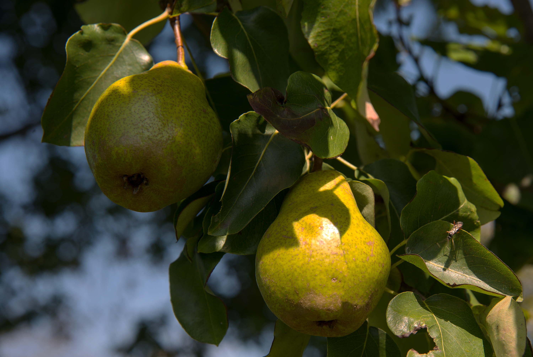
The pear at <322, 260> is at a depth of 8 inches.
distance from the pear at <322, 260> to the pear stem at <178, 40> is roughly 7 inches
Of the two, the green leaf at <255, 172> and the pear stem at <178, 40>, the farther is the pear stem.
